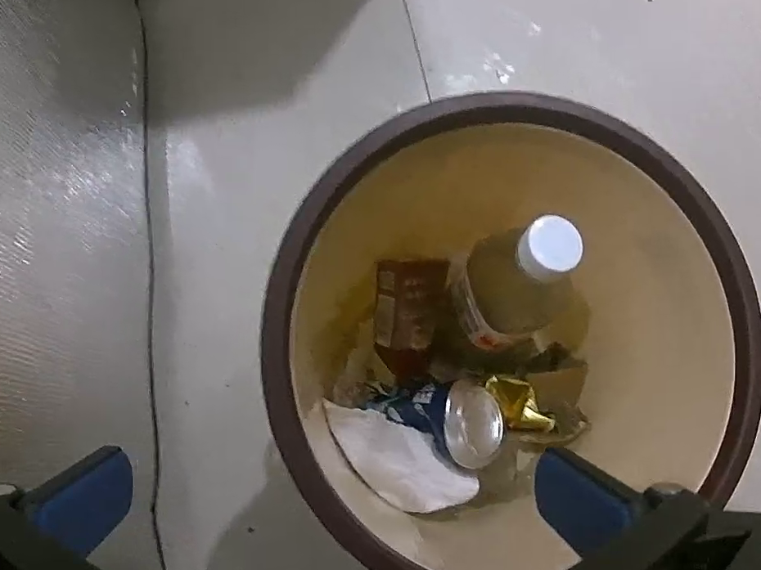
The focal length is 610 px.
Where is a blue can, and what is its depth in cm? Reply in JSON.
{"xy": [459, 413], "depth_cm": 38.5}
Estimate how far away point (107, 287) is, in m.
0.386
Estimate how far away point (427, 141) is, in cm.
28.9
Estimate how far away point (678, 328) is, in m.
0.309
